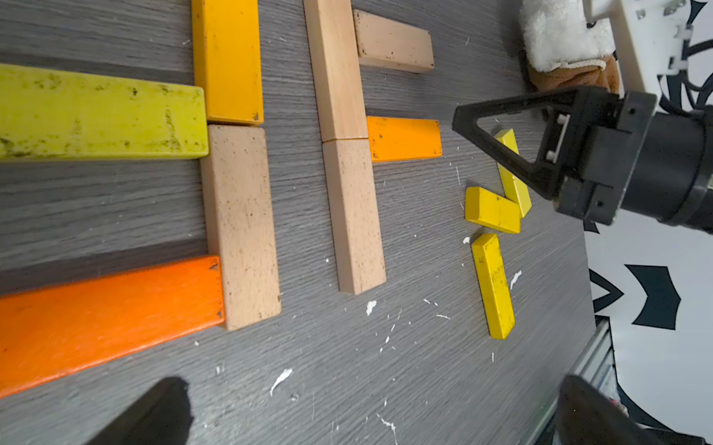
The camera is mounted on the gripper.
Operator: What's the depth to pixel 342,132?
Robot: 0.234 metres, roughly.
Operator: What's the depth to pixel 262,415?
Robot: 0.208 metres, roughly.
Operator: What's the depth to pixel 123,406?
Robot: 0.163 metres, roughly.
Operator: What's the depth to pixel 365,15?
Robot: 0.248 metres, roughly.
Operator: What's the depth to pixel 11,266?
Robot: 0.138 metres, roughly.
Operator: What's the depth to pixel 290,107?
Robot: 0.224 metres, roughly.
